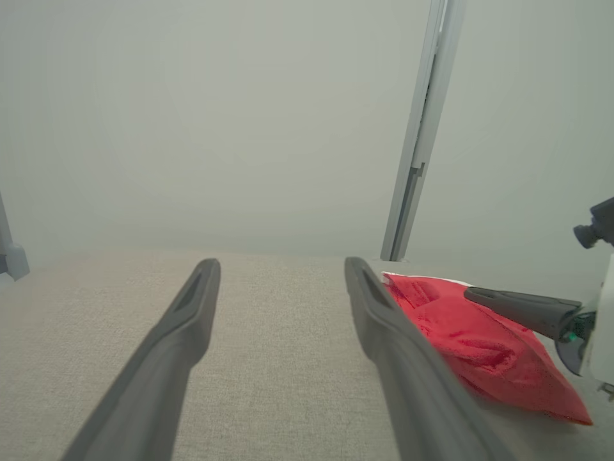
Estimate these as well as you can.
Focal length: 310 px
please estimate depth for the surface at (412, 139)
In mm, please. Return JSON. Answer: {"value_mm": 776}
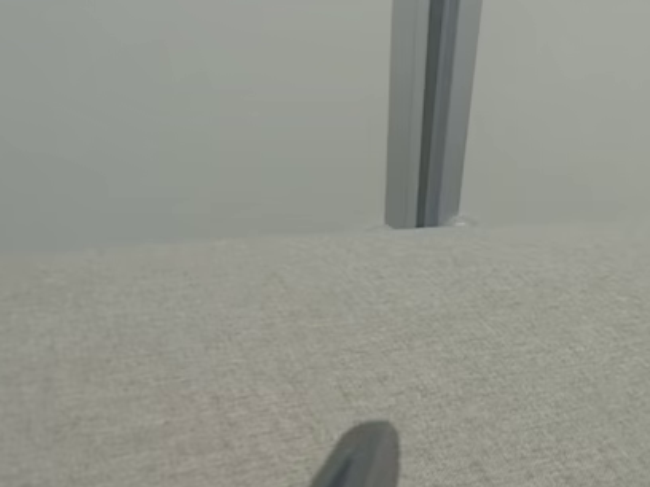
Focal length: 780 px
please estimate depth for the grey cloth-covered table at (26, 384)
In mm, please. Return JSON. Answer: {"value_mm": 226}
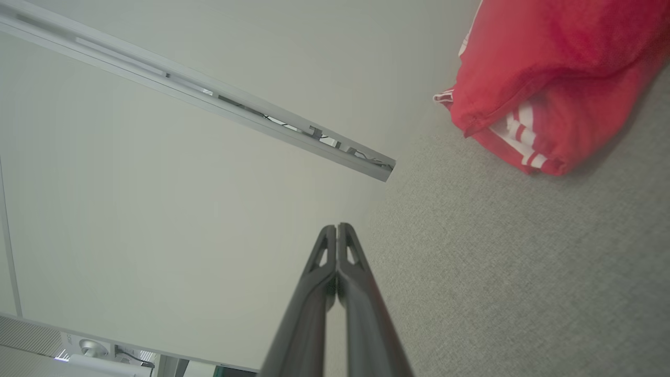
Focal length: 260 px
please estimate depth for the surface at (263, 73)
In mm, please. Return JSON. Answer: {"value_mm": 621}
